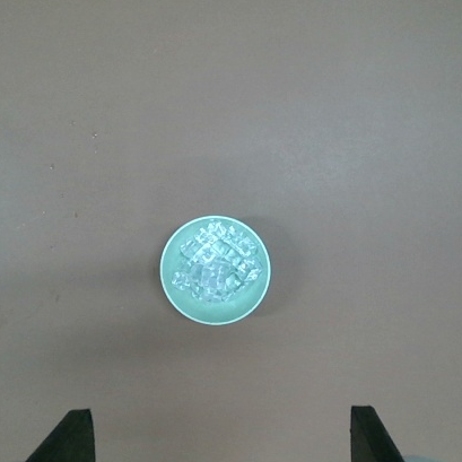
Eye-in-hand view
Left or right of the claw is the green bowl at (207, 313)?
left

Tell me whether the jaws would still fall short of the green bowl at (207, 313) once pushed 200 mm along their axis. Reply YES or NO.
YES

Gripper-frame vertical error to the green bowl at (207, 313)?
58 mm down

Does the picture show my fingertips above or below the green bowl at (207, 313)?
below

